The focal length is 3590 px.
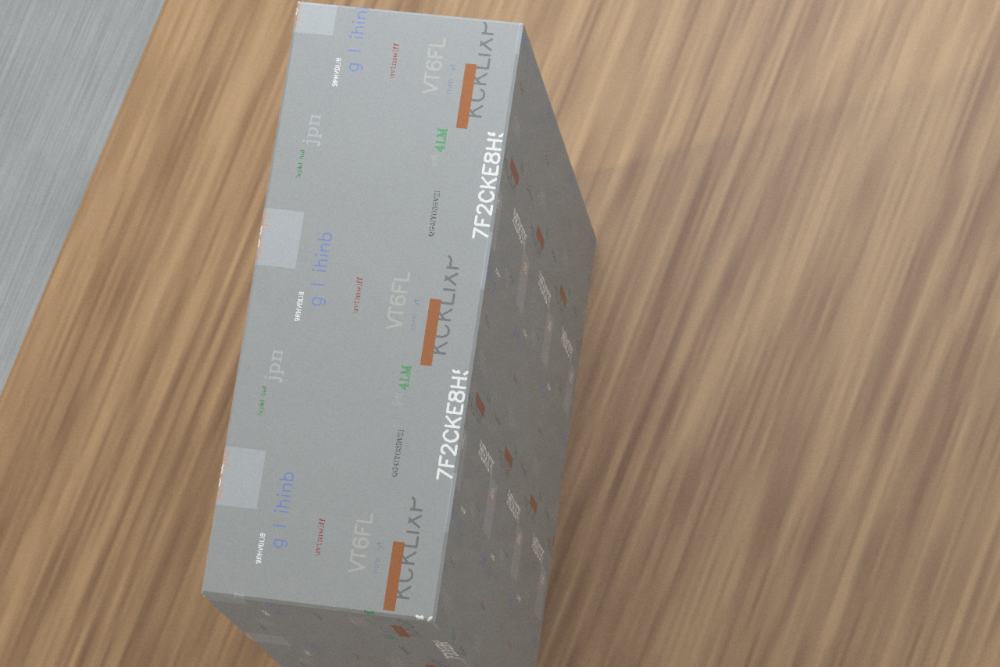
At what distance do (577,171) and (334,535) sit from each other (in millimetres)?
270

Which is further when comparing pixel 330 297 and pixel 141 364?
pixel 141 364

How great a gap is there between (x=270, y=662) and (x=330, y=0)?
0.728 ft

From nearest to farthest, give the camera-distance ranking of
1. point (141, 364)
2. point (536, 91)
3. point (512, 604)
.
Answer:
point (536, 91) → point (512, 604) → point (141, 364)

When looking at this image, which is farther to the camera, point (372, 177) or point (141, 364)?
point (141, 364)

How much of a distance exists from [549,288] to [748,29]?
0.504 feet

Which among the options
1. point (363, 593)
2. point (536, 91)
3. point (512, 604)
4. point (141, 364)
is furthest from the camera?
point (141, 364)

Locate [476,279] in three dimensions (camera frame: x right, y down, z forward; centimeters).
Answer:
(-0.6, -1.4, 93.9)

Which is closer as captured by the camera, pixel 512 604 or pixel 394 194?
pixel 394 194

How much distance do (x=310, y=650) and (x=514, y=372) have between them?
3.80 inches

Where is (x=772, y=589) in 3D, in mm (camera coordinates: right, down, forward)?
(85, 80, 1124)

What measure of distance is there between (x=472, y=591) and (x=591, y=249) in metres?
0.20

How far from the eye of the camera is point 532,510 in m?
1.08

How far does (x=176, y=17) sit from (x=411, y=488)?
1.039ft

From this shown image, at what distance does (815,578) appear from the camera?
1124mm

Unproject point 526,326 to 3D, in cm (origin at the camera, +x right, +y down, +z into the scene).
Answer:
(0.7, -0.2, 102.3)

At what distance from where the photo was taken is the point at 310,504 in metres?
0.93

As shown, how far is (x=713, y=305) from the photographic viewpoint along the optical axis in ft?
3.77

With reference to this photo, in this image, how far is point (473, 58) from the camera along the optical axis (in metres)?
0.95

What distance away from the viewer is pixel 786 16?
1.17 metres

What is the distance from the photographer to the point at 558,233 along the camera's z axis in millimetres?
1068

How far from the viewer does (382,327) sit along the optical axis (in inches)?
36.97

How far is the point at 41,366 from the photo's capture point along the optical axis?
1171 millimetres
